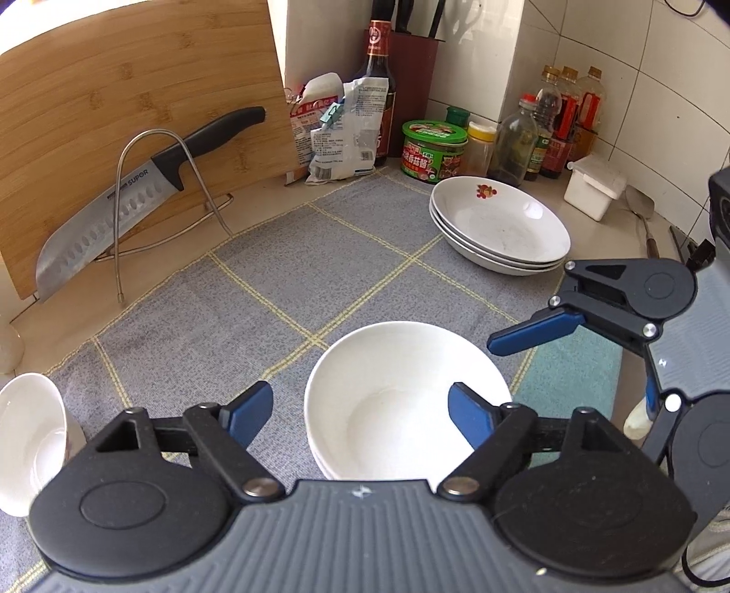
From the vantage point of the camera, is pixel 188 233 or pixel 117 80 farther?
pixel 188 233

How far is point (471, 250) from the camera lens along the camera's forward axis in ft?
1.093

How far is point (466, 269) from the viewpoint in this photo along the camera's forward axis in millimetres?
361

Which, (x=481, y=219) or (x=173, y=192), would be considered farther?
(x=481, y=219)

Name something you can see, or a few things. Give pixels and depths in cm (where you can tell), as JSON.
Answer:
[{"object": "stacked white bowls", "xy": [402, 392]}, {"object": "grey checked cloth", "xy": [228, 310], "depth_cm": 29.1}]

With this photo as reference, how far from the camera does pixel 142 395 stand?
0.222 m

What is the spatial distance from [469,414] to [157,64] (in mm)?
389

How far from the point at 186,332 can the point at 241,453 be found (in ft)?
0.755

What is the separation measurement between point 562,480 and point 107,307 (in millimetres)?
375

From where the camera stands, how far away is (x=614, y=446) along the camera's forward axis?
6.6 cm

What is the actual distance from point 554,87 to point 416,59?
0.263 meters

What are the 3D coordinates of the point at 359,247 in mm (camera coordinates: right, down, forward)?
(-2, -64, 369)

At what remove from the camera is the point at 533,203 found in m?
0.410

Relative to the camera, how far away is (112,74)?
7.87 inches

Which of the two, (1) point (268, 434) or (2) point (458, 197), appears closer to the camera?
(1) point (268, 434)

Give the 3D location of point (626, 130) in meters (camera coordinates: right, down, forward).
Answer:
(0.710, -0.473, 0.608)

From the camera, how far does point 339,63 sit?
0.465 m

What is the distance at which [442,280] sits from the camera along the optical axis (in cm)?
34.7
